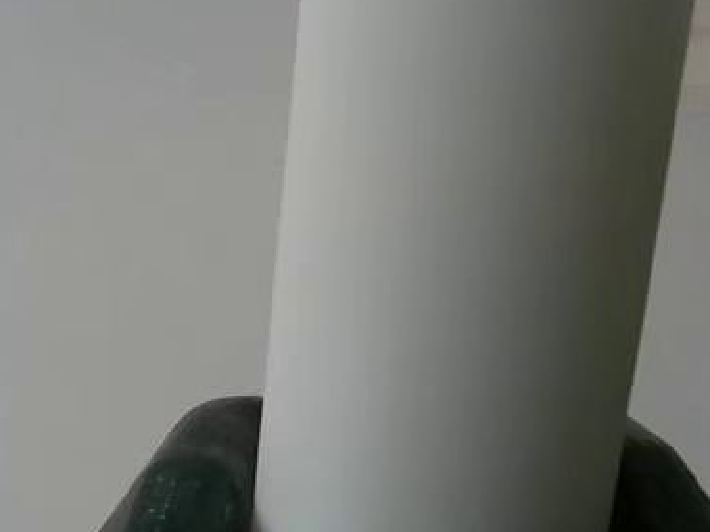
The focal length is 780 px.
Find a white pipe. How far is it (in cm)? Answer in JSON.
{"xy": [492, 39], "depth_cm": 5.8}
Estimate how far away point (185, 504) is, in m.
0.07
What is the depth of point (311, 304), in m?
0.07
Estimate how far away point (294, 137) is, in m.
0.07
